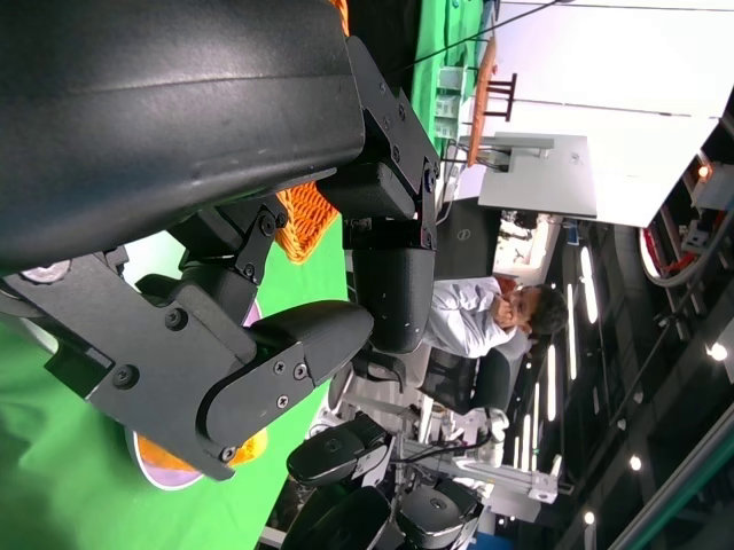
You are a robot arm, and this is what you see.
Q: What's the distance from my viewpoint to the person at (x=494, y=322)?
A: 5.5 feet
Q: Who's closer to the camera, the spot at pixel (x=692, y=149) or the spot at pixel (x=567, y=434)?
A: the spot at pixel (x=692, y=149)
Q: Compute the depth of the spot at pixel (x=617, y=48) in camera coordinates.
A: 5.9 feet
